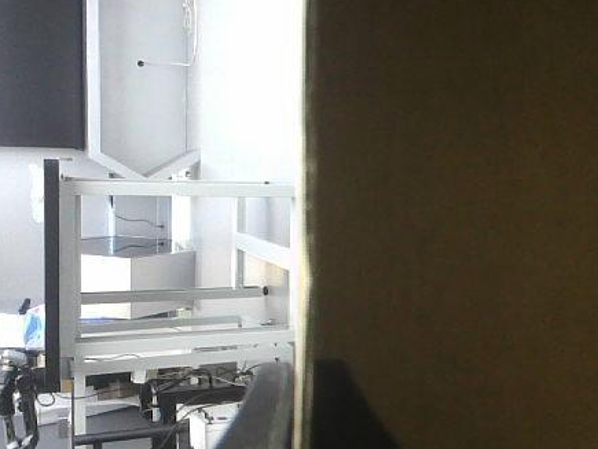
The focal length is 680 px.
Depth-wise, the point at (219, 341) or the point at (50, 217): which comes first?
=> point at (50, 217)
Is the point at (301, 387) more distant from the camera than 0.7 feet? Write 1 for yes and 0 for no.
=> 0
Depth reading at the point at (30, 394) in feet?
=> 8.0
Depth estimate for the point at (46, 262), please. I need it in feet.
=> 7.0
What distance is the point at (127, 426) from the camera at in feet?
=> 8.2
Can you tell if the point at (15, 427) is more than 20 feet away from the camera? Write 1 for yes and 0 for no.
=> 0
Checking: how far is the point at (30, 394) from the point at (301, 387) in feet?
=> 8.5
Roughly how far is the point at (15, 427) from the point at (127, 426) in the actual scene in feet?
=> 1.3
